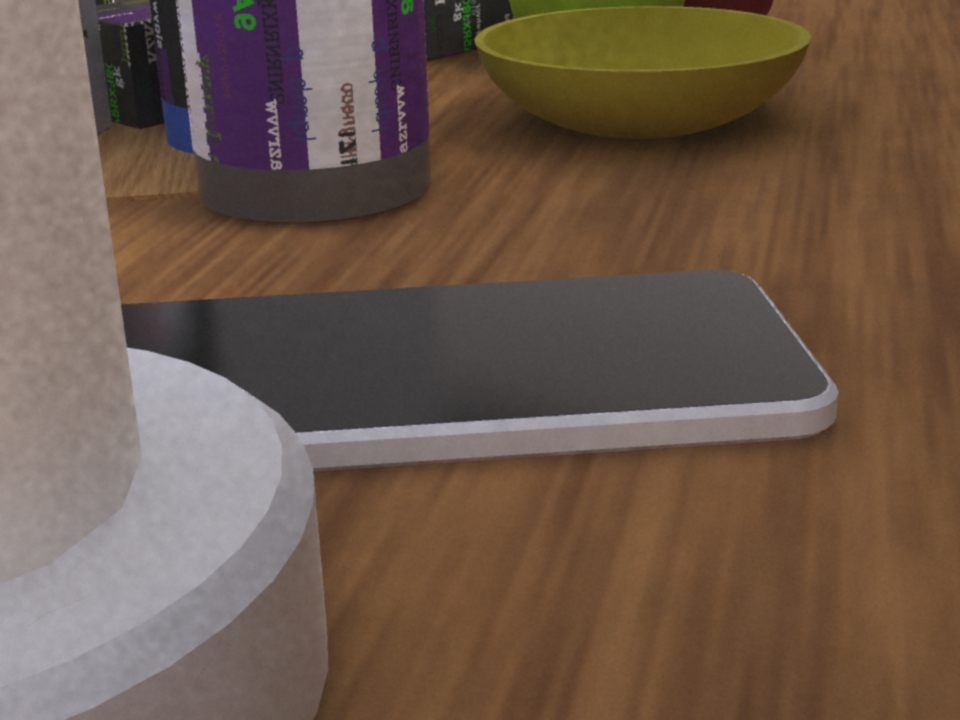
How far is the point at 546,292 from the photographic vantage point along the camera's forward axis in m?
0.323

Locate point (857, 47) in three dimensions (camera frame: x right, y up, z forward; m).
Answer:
(0.158, 0.131, 0.597)

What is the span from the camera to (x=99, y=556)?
17.2 cm

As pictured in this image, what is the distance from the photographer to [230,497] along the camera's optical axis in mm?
185

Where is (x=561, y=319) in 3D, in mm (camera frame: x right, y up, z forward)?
(18, 9, 308)

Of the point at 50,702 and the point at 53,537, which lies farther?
the point at 53,537

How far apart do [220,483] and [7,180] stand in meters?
0.052

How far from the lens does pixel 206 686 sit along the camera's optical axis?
0.538 feet

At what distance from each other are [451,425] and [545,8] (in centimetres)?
32.3

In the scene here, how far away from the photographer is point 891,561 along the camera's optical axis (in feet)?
0.757

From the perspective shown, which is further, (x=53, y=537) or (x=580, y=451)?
(x=580, y=451)

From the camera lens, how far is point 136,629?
0.519 ft

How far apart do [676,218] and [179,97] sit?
0.171m

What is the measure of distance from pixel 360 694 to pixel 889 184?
10.81 inches

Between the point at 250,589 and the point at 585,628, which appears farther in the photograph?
the point at 585,628

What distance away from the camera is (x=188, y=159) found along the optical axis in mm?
460

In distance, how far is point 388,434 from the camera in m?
0.262
